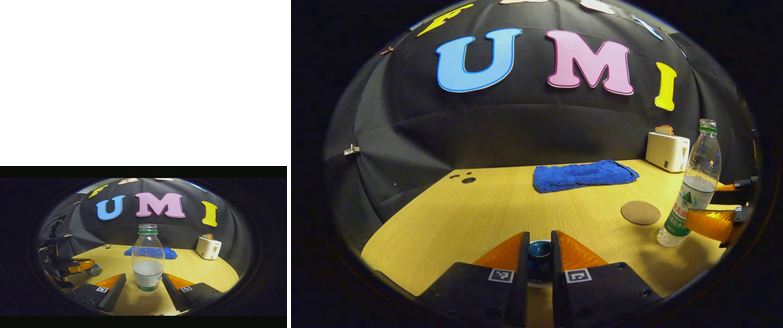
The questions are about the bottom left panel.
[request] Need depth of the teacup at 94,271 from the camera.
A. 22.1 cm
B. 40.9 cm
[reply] A. 22.1 cm
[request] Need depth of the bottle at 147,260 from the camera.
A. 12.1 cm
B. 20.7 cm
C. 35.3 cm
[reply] A. 12.1 cm
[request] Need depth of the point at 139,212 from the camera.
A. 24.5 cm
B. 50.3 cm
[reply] B. 50.3 cm
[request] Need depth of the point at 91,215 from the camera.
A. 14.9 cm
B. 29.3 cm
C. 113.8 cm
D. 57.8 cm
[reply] D. 57.8 cm
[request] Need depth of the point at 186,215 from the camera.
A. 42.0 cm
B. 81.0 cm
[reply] A. 42.0 cm
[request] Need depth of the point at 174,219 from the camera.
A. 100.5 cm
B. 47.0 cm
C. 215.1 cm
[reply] B. 47.0 cm
